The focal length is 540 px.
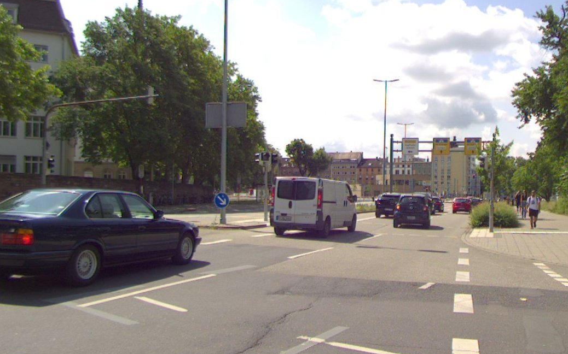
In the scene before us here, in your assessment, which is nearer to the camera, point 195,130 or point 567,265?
point 567,265

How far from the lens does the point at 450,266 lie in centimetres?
1070

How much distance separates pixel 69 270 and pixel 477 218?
21234mm

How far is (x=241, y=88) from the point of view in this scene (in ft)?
181

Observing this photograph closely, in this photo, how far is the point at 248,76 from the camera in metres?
56.6

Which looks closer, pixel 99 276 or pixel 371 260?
pixel 99 276

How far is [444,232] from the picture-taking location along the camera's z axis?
19423 millimetres

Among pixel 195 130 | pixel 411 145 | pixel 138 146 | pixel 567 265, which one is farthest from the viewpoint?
pixel 411 145

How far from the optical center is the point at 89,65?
45263mm

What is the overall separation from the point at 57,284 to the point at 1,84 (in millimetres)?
21198

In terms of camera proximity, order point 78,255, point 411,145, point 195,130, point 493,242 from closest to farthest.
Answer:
point 78,255 → point 493,242 → point 195,130 → point 411,145

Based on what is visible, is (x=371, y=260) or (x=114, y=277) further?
(x=371, y=260)

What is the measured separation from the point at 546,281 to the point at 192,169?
72288 millimetres

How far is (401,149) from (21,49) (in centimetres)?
3854

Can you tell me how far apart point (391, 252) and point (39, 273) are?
26.1ft

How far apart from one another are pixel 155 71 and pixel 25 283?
40.1 m

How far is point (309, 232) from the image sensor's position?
721 inches

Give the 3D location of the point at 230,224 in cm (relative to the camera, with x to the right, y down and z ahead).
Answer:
(-197, 174, 2066)

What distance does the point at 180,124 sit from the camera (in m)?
47.6

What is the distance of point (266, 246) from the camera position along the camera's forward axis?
13.8m

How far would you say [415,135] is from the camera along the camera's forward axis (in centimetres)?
5647

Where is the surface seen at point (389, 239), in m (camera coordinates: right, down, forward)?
(3.33, 1.89, 16.55)

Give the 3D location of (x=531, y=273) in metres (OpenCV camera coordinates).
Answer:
(4.57, 1.73, 9.49)
